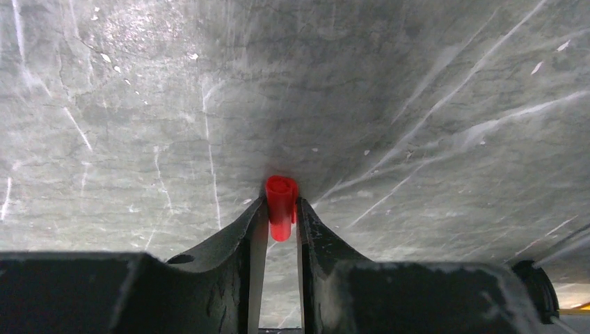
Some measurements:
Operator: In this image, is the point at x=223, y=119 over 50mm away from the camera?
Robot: Yes
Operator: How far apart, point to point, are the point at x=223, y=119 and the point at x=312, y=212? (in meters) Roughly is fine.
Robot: Around 0.05m
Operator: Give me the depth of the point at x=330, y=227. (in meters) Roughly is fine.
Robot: Around 0.17m
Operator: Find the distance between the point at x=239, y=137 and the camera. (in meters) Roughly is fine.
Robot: Around 0.12m
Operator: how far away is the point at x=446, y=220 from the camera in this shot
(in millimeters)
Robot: Around 176mm
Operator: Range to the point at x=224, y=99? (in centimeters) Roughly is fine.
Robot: Around 11cm
